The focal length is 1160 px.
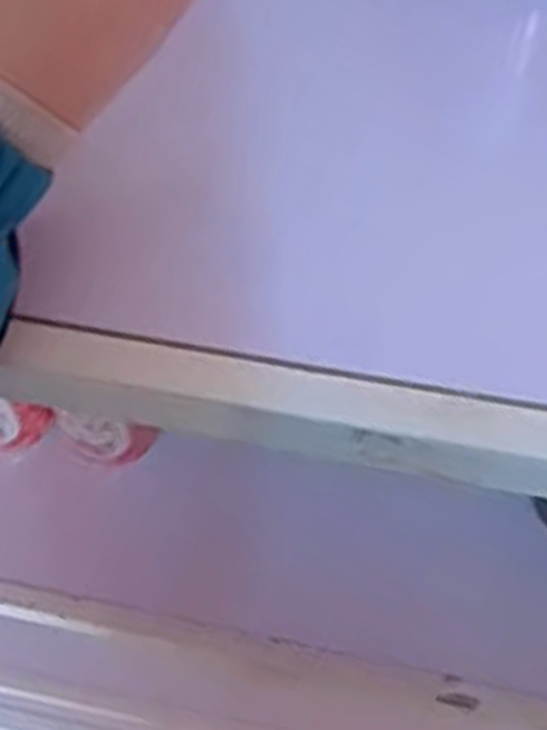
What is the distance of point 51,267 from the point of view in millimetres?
430

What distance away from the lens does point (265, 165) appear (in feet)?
1.533

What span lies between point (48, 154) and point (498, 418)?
5.71 inches

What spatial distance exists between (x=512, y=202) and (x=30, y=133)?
0.245 meters

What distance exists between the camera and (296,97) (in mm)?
472

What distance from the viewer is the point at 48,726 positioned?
135.2cm

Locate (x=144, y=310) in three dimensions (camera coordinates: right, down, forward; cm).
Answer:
(-5.0, -2.1, 44.8)

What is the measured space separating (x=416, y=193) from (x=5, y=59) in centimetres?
23.6

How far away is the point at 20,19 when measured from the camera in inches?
10.61

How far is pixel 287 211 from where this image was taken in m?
0.469

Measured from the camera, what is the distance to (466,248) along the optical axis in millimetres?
480

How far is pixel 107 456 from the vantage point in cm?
68.9

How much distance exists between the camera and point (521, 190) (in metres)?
0.478

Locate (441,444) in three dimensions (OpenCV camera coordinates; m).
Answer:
(0.048, 0.022, 0.334)

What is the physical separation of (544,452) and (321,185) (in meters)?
0.178

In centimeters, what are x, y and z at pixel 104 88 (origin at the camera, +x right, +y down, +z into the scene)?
(-4.4, -7.2, 29.6)
